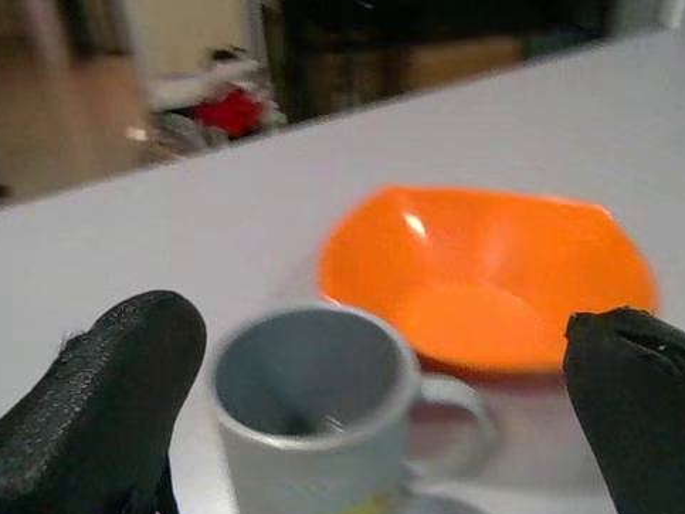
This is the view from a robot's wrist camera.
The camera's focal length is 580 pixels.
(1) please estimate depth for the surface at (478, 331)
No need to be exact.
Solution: The camera is 37 cm from the surface at (478, 331).
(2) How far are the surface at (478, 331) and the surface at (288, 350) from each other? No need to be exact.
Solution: My estimate is 15 cm.
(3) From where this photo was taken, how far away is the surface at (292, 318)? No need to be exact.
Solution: I'd say 27 cm.
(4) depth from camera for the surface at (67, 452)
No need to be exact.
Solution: 6 cm or so.
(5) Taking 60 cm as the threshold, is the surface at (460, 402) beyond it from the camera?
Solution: No.
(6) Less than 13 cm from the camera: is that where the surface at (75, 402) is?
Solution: Yes.
